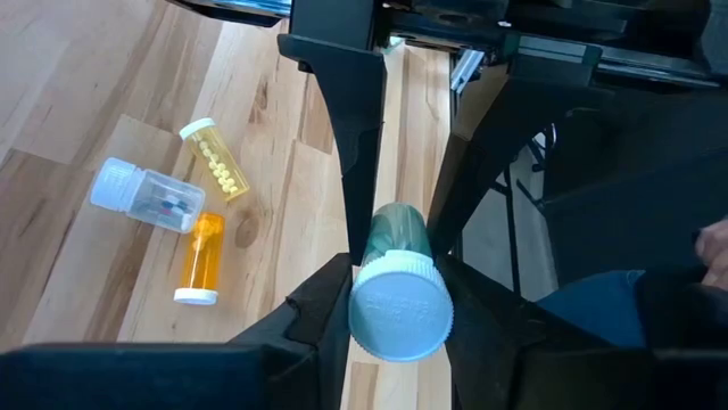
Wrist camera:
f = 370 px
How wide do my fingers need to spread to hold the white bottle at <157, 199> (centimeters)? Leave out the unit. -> 3.4
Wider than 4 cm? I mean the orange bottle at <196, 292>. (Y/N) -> N
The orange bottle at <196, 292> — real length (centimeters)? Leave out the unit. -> 6.4
